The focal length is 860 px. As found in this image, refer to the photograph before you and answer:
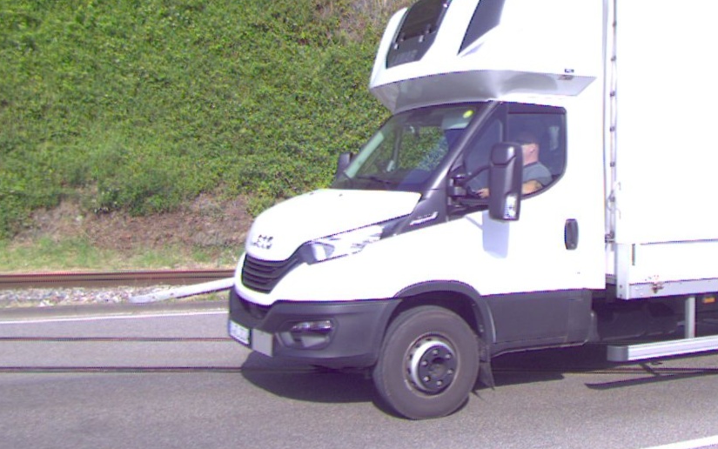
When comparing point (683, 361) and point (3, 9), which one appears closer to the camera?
point (683, 361)

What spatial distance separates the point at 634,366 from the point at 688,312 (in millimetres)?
779

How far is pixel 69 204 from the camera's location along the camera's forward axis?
1750 cm

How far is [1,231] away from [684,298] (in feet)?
44.6

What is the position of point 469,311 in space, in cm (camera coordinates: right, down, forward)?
(77, 57, 579)

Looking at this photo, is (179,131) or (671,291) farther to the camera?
(179,131)

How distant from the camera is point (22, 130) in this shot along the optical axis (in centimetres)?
1929

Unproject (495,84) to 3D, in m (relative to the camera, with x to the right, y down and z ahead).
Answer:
(1.10, -1.07, 6.71)

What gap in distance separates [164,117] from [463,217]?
15374mm

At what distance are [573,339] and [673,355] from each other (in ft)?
7.34

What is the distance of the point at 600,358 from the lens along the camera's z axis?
7.85 m

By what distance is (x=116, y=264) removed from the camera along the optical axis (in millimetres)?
16402

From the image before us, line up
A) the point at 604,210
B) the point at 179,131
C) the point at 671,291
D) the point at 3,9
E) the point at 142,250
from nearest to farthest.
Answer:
the point at 604,210, the point at 671,291, the point at 142,250, the point at 179,131, the point at 3,9

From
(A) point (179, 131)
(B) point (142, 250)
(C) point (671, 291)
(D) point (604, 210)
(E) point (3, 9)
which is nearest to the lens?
(D) point (604, 210)

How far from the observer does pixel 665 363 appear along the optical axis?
7.65 meters

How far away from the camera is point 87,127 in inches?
769

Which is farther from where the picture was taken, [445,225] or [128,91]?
[128,91]

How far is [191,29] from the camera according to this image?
22.3m

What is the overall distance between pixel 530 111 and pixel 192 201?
12603mm

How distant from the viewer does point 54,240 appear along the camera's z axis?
17.0m

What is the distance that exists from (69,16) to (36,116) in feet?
12.5

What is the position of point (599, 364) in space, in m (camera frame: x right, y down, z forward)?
(2.19, 1.22, 7.60)

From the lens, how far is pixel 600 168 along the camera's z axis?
5701mm
